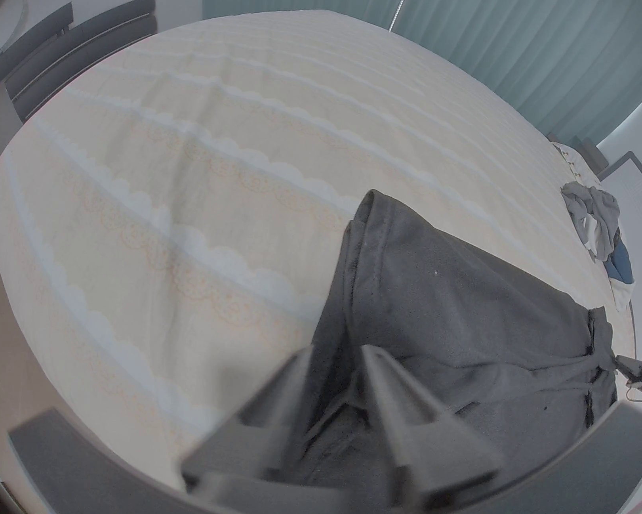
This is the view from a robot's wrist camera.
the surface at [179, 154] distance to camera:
131 millimeters
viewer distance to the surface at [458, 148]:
216 millimeters
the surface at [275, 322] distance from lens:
105 millimeters
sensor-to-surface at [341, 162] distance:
158 millimeters
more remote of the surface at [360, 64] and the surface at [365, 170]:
the surface at [360, 64]
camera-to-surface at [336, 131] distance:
173 millimeters
